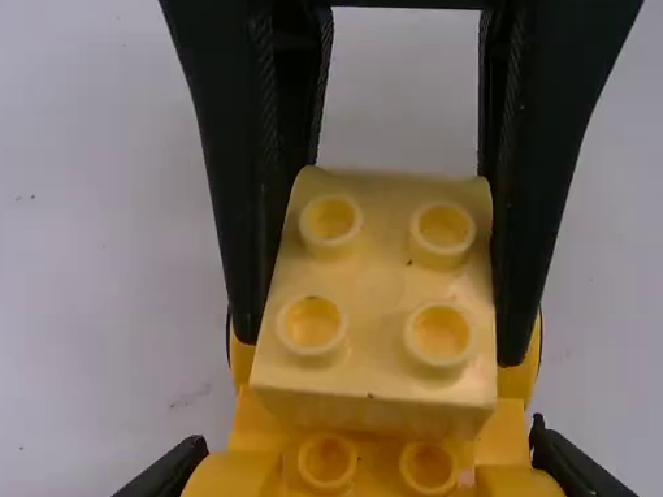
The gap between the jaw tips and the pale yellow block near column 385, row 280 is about 38mm.
